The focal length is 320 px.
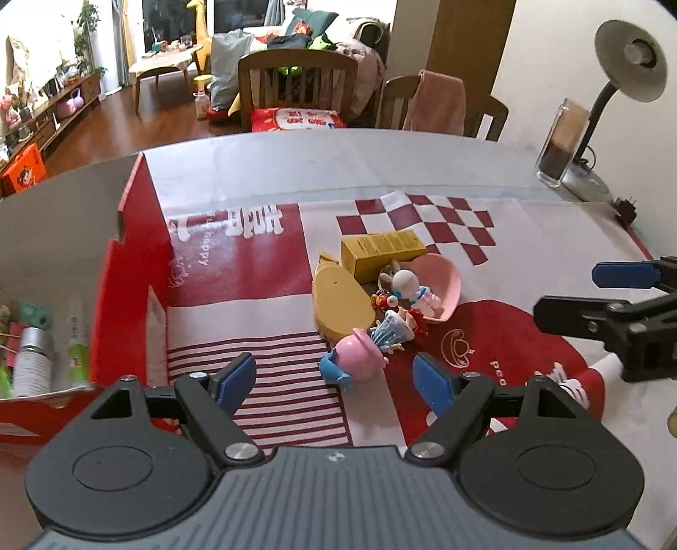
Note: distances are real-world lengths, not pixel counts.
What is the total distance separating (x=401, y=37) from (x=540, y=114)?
124.9cm

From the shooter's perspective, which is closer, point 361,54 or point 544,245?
point 544,245

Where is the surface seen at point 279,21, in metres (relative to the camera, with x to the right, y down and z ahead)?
(-0.766, -3.548, 3.172)

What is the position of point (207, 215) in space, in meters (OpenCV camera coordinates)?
(-0.142, -0.076, 0.328)

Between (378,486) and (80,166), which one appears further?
(80,166)

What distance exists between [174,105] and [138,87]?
1.480 ft

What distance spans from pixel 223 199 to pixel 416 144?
13.13 inches

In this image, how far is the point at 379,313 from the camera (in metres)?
0.248

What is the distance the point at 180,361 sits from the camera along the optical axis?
22.0 centimetres

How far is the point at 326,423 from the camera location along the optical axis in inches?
8.03

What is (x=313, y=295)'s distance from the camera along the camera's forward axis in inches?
10.14

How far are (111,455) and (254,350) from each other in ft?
0.610

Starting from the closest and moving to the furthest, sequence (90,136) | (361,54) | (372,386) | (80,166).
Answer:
(372,386), (361,54), (80,166), (90,136)

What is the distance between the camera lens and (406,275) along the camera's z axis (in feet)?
0.856

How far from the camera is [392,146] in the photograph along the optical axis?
1.564ft

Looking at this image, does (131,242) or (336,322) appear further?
(336,322)

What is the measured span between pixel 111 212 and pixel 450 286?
0.325m

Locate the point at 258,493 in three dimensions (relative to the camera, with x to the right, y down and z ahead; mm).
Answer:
(-14, 37, 46)

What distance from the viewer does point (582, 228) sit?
0.405m

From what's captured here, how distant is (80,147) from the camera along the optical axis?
1924 millimetres

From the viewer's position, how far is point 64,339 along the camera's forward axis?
0.209 meters

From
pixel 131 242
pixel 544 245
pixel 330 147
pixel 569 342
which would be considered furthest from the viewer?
pixel 330 147

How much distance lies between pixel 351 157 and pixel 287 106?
135.1 cm
